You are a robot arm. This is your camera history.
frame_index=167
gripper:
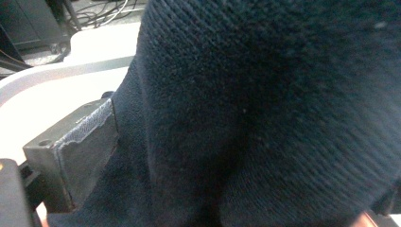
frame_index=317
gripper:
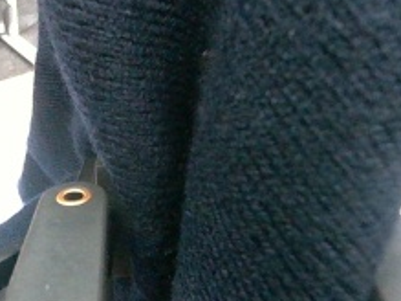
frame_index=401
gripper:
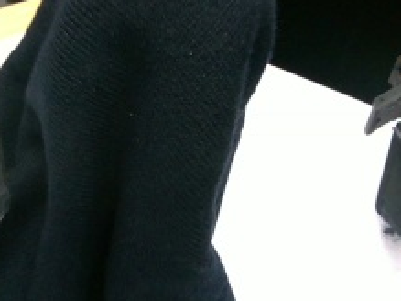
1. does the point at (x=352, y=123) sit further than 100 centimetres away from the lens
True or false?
false
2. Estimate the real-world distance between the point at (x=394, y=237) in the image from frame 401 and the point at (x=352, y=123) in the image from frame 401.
roughly 15.3 centimetres
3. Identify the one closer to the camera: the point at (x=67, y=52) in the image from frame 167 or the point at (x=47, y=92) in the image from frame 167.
The point at (x=47, y=92) in the image from frame 167 is closest.
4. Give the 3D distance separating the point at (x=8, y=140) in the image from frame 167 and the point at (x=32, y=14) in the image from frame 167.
They're about 142.4 centimetres apart.
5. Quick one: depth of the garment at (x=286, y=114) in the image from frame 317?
About 5.2 centimetres.
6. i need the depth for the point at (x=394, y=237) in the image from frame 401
32.7 centimetres or so.
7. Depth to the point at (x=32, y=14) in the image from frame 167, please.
Depth: 114.7 centimetres.
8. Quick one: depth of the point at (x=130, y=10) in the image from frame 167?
Its depth is about 175.2 centimetres.
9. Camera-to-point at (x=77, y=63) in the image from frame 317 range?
About 6.5 centimetres.
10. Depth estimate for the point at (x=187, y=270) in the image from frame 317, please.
I'd estimate 6.6 centimetres.
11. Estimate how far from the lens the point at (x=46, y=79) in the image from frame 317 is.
Approximately 10.6 centimetres.
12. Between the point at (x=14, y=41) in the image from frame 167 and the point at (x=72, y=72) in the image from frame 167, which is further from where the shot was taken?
The point at (x=14, y=41) in the image from frame 167 sits farther back.
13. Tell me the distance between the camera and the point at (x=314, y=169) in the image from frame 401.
Around 37.5 centimetres.
